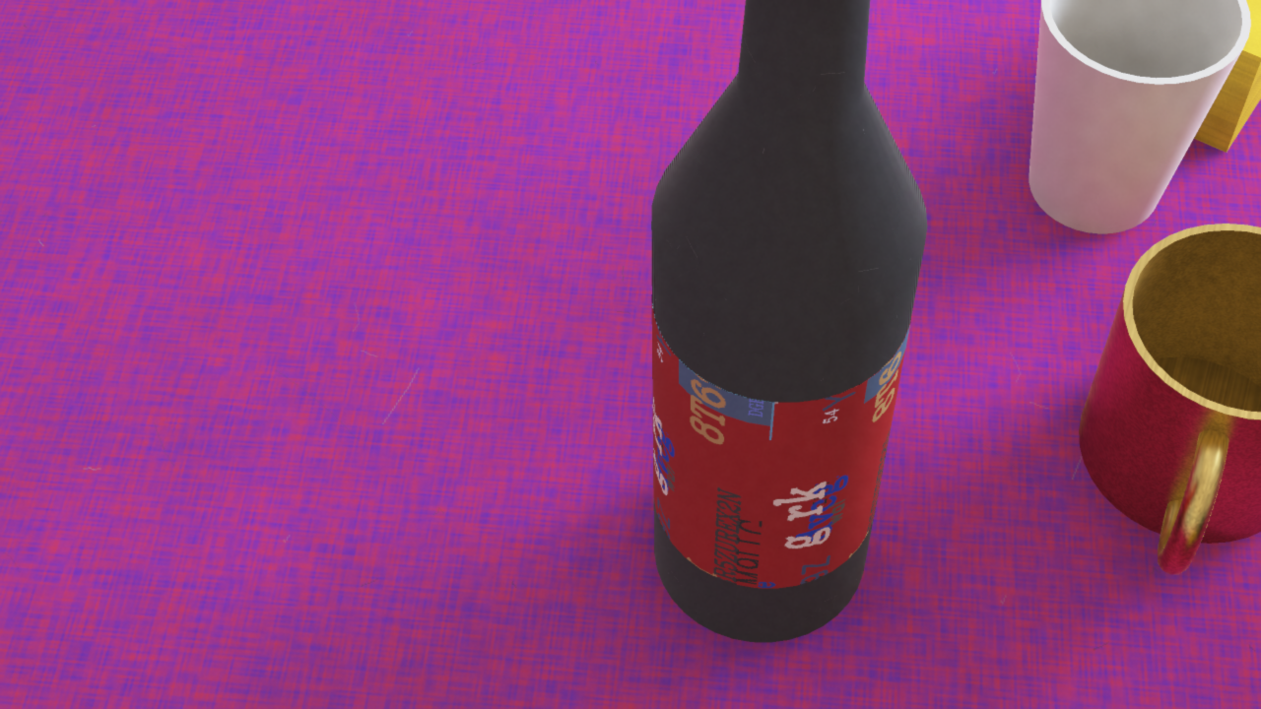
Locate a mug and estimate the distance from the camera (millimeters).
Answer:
(1168, 422), 605 millimeters

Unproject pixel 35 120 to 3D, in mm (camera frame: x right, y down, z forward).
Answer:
(-255, -100, 778)

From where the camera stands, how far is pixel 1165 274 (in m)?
0.644

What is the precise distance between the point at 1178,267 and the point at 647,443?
0.662 feet

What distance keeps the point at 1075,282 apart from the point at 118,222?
1.273 feet

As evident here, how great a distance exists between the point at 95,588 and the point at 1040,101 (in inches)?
15.61

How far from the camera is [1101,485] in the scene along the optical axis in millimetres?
660

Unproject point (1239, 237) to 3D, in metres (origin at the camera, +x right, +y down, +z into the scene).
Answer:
(0.213, -0.041, 0.633)

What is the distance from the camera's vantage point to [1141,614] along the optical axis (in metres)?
0.634

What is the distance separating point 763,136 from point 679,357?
0.087 metres

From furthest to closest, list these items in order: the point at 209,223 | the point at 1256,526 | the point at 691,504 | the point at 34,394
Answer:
1. the point at 209,223
2. the point at 34,394
3. the point at 1256,526
4. the point at 691,504

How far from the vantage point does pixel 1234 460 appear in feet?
1.985

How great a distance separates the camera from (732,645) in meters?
0.630

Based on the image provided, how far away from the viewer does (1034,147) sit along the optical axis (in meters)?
0.724

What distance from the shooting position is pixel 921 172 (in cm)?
75.3

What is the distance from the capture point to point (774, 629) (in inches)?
24.50

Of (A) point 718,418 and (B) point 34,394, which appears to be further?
(B) point 34,394

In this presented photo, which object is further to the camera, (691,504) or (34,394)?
(34,394)
